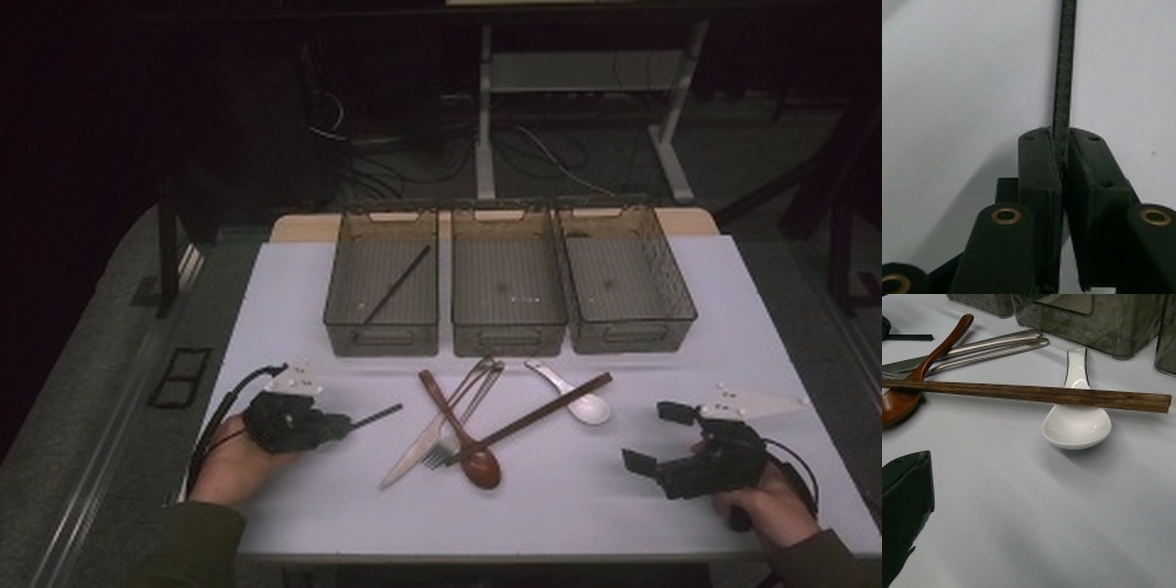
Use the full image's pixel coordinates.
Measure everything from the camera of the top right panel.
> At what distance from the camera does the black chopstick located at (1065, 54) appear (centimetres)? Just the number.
13.1
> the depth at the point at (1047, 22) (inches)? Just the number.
5.5
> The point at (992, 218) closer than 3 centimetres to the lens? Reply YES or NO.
NO
